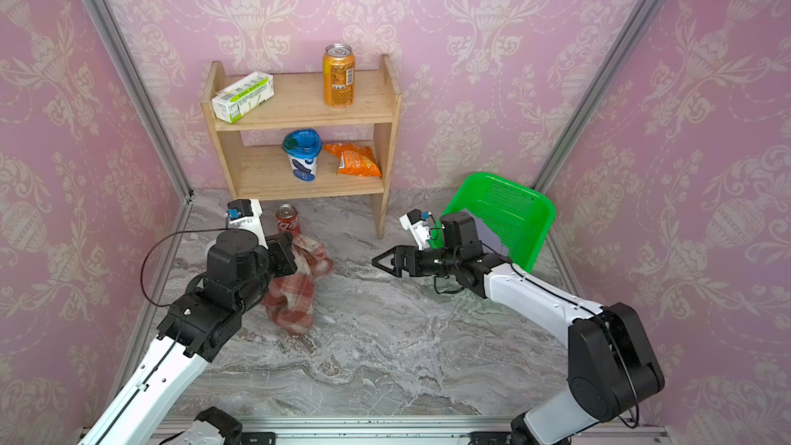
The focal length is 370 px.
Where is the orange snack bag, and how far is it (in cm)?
(357, 159), 92.3 cm
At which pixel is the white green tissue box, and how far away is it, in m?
(232, 103), 0.731 m
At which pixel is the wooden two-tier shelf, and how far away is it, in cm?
(255, 174), 97.3 cm
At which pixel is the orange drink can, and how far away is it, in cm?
(339, 67), 70.9 cm
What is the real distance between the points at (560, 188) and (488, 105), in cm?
37.7
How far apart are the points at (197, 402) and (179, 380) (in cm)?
44.9
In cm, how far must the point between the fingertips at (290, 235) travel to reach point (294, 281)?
10.1
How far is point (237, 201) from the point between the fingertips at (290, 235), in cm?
14.8
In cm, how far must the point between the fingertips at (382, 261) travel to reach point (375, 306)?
17.2
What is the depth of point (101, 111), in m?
0.843
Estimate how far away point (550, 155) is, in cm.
114.1
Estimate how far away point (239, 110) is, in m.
0.750
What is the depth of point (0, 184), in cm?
60.1
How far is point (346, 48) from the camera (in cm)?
72.4
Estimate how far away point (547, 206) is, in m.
1.072
